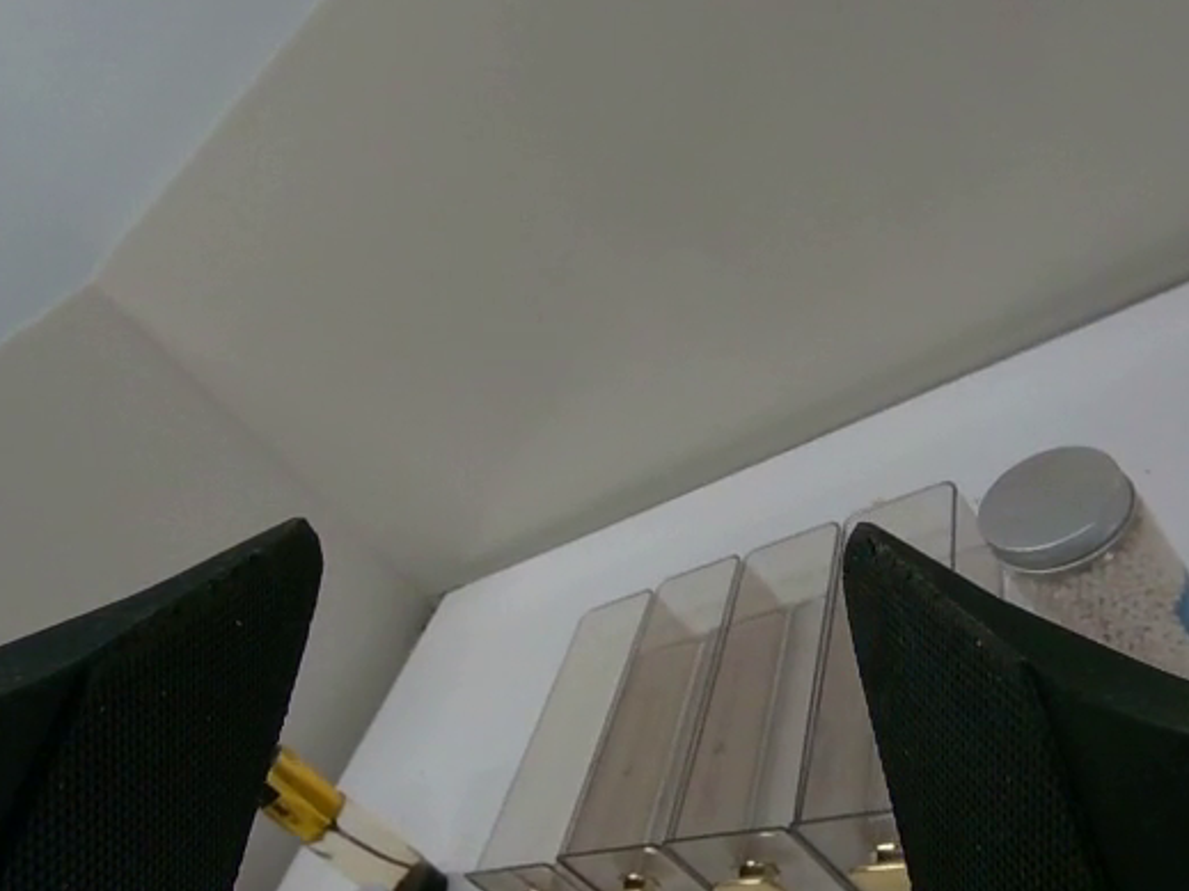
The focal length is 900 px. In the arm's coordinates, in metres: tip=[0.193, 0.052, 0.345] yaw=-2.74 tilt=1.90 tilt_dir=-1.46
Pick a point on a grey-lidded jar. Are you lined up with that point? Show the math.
Grey-lidded jar: at (1089, 557)
Where the gripper would land if it went straight down: below the image
Error right in the image: about 0.076 m
Error up in the image: about 0.156 m
Image right, in the arm's axes = (cos(yaw), sin(yaw)) = (cos(-2.74), sin(-2.74)) = (-0.920, -0.391)
Image up, in the arm's axes = (-sin(yaw), cos(yaw)) = (0.391, -0.920)
Move = error right * image right + error up * image up = 0.076 * (-0.920, -0.391) + 0.156 * (0.391, -0.920) = (-0.009, -0.173) m
New position = tip + move = (0.193, 0.052) + (-0.009, -0.173) = (0.184, -0.121) m
Length of the move = sqrt((-0.009)^2 + (-0.173)^2) = 0.173 m
Lined up (within 0.02 m)? 0.173 >= 0.02, so no
